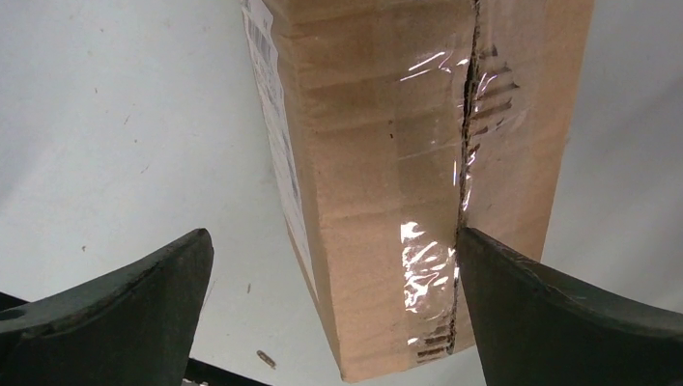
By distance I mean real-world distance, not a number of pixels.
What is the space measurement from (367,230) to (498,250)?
0.143ft

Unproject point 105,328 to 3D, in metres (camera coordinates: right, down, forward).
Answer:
(-0.046, 0.027, 0.081)

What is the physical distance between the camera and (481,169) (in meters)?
0.143

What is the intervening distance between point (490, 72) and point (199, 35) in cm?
14.8

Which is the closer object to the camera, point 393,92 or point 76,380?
point 76,380

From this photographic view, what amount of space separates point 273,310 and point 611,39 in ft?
1.016

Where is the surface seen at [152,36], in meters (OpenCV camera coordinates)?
(-0.093, -0.077, 0.201)

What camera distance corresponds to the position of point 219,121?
23.2 cm

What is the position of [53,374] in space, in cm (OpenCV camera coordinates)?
(-4.7, 2.9, 6.7)

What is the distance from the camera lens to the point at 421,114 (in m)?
0.126

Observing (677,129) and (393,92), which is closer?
(393,92)

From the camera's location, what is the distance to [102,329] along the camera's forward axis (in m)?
0.080

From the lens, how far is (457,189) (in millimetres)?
144

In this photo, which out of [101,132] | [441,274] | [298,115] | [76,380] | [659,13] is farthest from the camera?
[659,13]

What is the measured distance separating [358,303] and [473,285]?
0.047 m

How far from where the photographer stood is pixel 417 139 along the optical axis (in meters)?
0.130

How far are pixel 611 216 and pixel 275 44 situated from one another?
1.247 feet

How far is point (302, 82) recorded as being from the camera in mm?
114

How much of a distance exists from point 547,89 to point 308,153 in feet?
0.271

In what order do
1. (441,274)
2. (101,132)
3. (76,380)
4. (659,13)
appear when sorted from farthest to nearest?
(659,13) → (101,132) → (441,274) → (76,380)

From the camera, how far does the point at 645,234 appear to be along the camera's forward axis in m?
0.414

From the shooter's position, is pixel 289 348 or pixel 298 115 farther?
pixel 289 348

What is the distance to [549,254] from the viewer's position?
38.5cm
